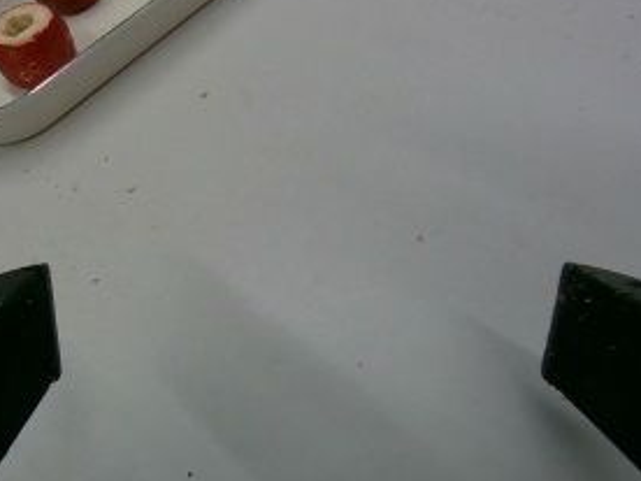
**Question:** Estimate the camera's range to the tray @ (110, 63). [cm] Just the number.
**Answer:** 17.3

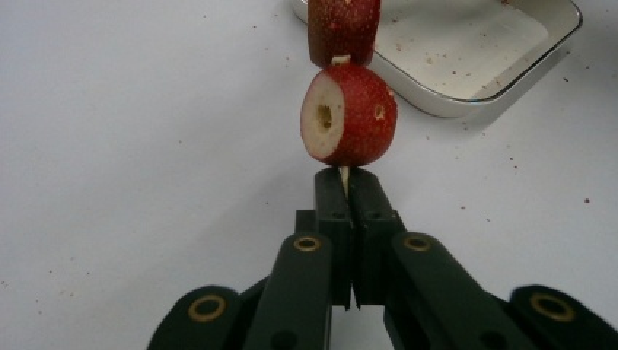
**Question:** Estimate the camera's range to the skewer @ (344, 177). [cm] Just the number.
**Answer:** 9.1

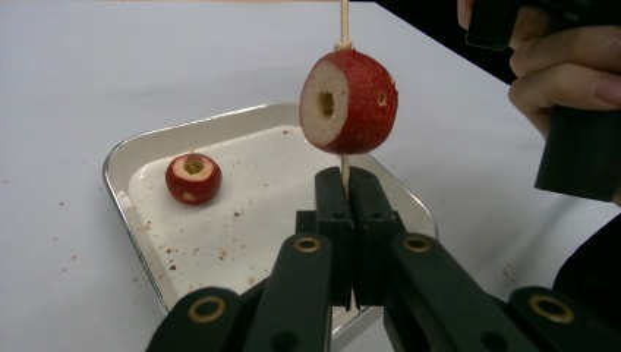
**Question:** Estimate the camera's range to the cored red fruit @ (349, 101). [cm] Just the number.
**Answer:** 7.3

